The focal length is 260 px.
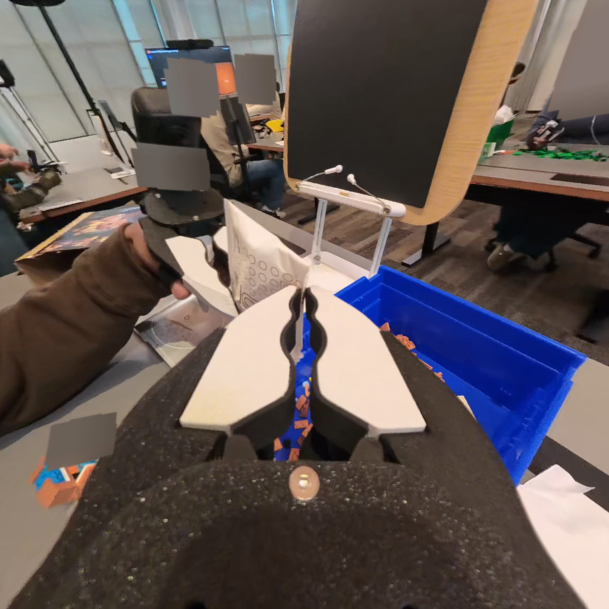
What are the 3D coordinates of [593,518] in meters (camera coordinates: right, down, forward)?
(0.227, 0.169, 0.201)

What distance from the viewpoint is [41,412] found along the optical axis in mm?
291

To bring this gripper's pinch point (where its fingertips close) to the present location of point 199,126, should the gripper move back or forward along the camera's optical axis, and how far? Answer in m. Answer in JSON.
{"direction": "forward", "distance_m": 0.053}

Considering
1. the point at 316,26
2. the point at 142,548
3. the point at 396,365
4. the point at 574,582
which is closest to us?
the point at 142,548

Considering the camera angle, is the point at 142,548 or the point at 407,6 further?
the point at 407,6

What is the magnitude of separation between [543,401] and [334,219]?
267.7cm

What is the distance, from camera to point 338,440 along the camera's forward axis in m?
0.073

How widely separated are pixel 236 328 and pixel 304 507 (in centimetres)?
6.2

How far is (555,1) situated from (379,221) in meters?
6.262

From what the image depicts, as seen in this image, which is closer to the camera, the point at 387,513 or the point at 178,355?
the point at 387,513

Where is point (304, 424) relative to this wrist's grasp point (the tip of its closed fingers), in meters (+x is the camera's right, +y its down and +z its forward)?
(0.000, 0.145, 0.146)

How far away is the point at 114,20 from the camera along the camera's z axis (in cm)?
485.4

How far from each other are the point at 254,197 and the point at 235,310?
2.589m

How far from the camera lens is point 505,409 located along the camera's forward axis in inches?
11.15

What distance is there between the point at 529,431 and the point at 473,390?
0.126 m

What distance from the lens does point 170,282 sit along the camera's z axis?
227 millimetres

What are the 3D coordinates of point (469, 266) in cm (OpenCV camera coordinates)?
(120.0, -27.8, 186.0)

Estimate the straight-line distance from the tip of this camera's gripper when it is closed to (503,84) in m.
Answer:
0.284

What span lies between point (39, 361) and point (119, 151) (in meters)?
3.635

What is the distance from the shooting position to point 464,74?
25.2 cm

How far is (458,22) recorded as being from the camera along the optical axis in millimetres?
246

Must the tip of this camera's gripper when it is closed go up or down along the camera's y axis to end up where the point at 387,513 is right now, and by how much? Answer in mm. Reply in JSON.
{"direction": "down", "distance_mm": 46}

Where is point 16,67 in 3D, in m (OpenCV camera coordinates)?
(-5.023, -4.138, 4.453)

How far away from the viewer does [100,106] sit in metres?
3.021

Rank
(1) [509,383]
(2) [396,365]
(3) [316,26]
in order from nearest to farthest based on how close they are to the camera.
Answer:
1. (2) [396,365]
2. (1) [509,383]
3. (3) [316,26]

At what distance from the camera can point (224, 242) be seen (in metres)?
0.236
